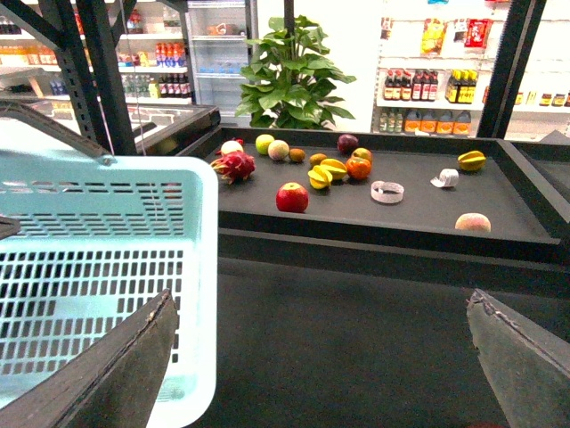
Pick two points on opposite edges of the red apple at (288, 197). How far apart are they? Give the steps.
True size ≈ 9.6 cm
Edge pixels: (275, 197), (308, 197)
Size in the image = 308 - 275 = 33 px
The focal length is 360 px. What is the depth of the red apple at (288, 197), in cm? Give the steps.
Depth = focal length · true size / size in the image = 360 · 9.6 / 33 = 104.7 cm
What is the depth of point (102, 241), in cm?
52.4
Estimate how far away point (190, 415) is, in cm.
27.5
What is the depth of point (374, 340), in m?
0.622
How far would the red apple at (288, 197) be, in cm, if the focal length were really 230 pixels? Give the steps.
Depth = focal length · true size / size in the image = 230 · 9.6 / 33 = 66.9 cm
